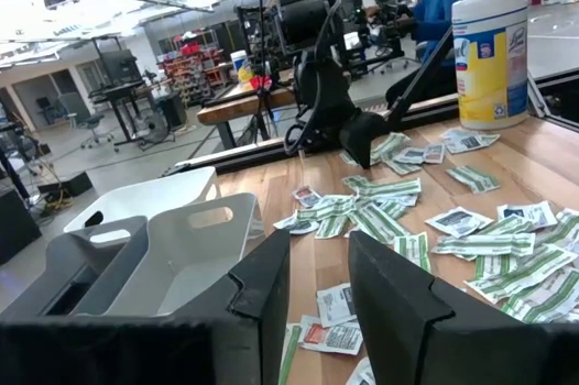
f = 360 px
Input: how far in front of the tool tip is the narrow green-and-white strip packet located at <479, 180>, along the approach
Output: 0.361 m
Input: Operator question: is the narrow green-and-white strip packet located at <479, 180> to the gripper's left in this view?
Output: No
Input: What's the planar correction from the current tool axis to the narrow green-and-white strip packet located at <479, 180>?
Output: 0.241 m right / 0.095 m down
